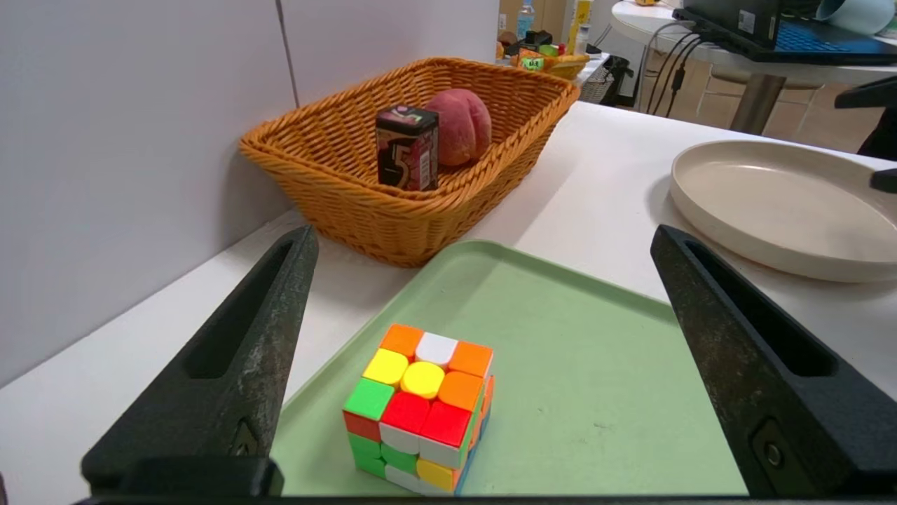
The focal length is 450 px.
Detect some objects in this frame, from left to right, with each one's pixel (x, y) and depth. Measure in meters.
orange wicker basket: [322, 154], 0.423 m
colorful puzzle cube: [416, 416], 0.195 m
pink peach: [465, 125], 0.428 m
clear plastic bottle: [581, 39], 1.439 m
green tray: [600, 388], 0.272 m
white round table: [636, 22], 0.949 m
black laptop: [757, 30], 0.724 m
beige round plate: [789, 208], 0.421 m

